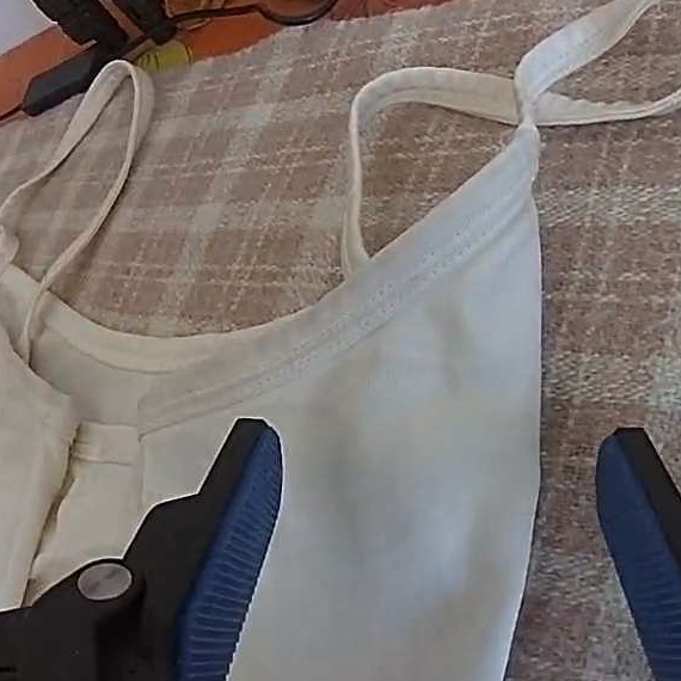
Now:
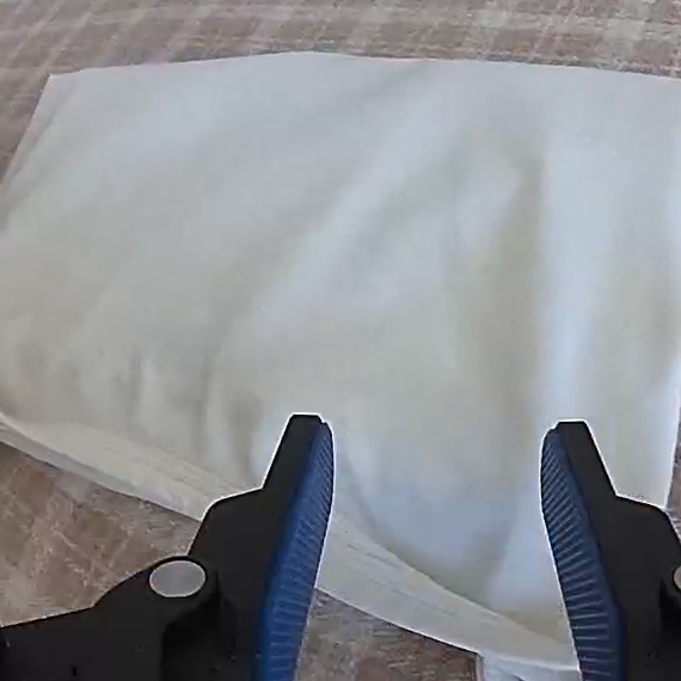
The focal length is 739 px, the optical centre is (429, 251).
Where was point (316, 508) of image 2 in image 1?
on the gripper
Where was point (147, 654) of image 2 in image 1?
on the gripper
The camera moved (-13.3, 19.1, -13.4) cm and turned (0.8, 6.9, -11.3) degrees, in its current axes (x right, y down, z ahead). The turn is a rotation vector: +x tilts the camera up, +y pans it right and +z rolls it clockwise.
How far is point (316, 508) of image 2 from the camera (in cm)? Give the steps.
In image 1: it moves with the camera, so can't triangulate
Depth: about 10.2 cm
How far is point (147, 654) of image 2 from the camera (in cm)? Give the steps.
In image 1: it moves with the camera, so can't triangulate
Depth: about 6.2 cm
